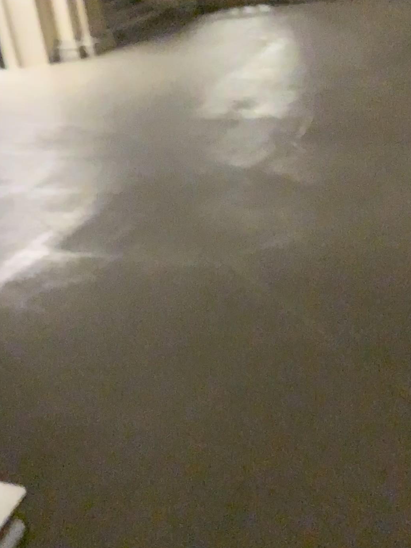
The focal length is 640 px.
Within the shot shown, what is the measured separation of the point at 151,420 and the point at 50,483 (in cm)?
33

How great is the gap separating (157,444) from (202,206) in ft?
5.70

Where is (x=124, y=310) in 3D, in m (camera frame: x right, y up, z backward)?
(-0.32, -0.14, -2.52)

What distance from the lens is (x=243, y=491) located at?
165 centimetres

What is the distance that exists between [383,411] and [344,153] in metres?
2.30

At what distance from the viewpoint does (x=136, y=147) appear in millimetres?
4459

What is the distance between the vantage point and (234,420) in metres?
1.88

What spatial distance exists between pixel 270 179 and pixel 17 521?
2.39m

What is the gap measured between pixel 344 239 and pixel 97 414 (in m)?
1.38

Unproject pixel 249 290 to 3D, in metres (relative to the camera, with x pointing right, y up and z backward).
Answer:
(0.17, -0.06, -2.53)

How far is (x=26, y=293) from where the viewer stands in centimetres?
275

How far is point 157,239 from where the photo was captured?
10.0ft

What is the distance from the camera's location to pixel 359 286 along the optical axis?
244 centimetres

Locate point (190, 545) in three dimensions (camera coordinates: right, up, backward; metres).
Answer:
(-0.04, -0.63, -1.53)

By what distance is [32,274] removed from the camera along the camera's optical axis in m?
2.90

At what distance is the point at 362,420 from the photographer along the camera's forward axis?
1820 millimetres

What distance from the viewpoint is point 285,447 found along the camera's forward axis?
177cm
